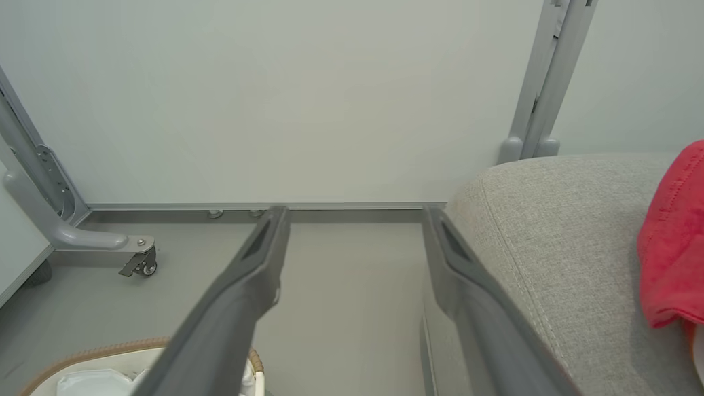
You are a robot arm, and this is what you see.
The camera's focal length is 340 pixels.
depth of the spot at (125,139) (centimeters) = 65.2
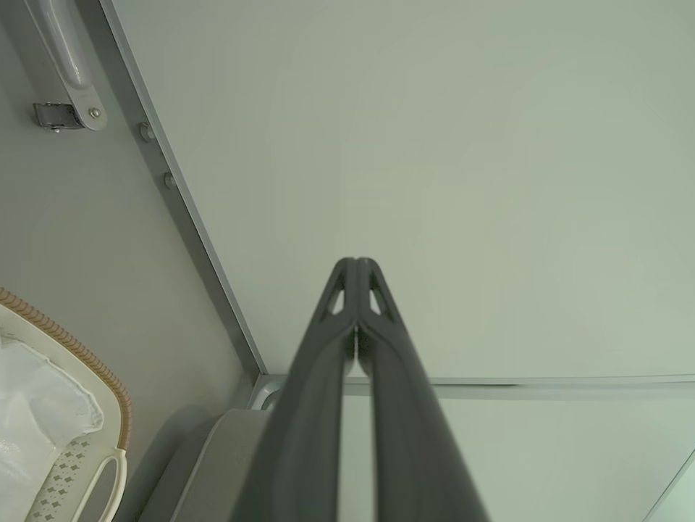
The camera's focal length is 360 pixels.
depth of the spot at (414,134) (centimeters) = 55.0
